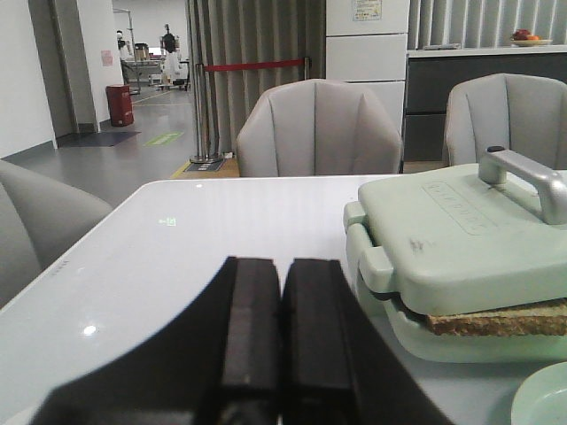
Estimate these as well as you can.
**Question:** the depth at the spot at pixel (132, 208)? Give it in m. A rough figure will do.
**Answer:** 0.79 m

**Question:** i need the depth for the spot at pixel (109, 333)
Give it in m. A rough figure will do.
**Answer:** 0.45 m

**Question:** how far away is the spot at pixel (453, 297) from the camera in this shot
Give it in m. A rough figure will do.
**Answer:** 0.33 m

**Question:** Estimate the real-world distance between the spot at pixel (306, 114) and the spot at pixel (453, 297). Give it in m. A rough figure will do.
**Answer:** 1.10 m

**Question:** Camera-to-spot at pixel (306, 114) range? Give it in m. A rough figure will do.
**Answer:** 1.37 m

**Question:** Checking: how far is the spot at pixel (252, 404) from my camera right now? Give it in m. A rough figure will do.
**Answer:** 0.07 m

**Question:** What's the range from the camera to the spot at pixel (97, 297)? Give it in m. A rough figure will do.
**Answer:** 0.51 m

